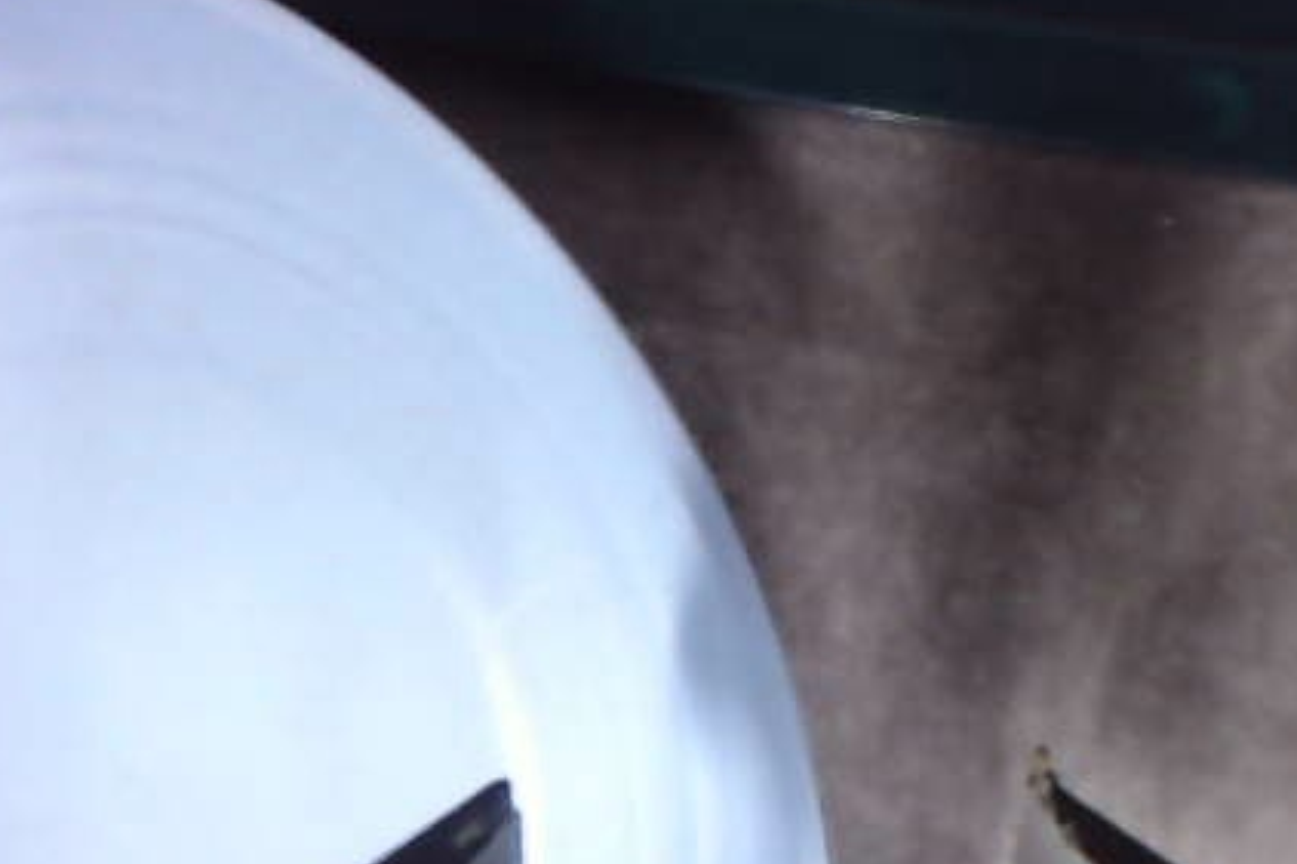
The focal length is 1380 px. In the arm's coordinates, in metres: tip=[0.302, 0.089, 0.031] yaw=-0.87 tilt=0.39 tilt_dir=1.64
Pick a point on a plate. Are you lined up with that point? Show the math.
Plate: pixel (238, 508)
Where the gripper would land: (779, 807)
Offset right in the picture ~ -0.073 m
Offset up in the picture ~ 0.025 m
Picture right, in the arm's axes = (cos(yaw), sin(yaw)) = (cos(-0.87), sin(-0.87)) = (0.645, -0.764)
Picture up, in the arm's axes = (-sin(yaw), cos(yaw)) = (0.764, 0.645)
Move = offset right * picture right + offset up * picture up = -0.073 * (0.645, -0.764) + 0.025 * (0.764, 0.645) = (-0.028, 0.072) m
Target = tip + move = (0.302, 0.089) + (-0.028, 0.072) = (0.274, 0.161) m
Distance to move = sqrt((-0.028)**2 + 0.072**2) = 0.077 m
Lined up (within 0.02 m)? 0.077 >= 0.02, so no
